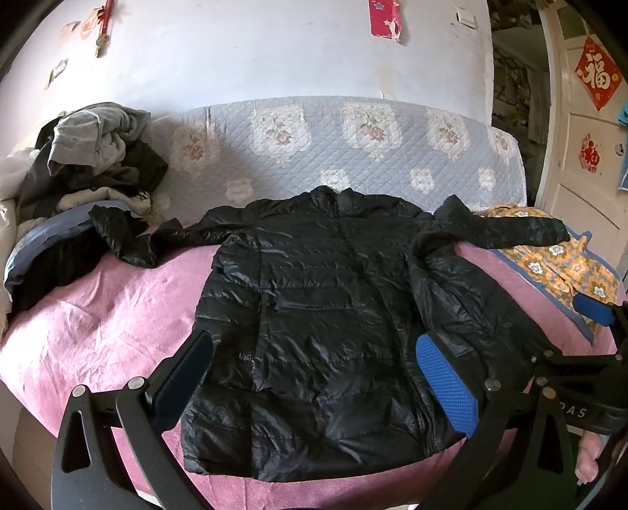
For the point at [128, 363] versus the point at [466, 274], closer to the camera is the point at [128, 363].
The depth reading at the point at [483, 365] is 23 cm.
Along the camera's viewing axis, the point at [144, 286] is 36 cm out.
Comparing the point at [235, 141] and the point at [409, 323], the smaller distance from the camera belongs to the point at [409, 323].
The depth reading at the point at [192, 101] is 64 cm.
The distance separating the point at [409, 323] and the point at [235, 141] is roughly 70 cm.
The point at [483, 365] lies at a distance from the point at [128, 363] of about 46 cm.
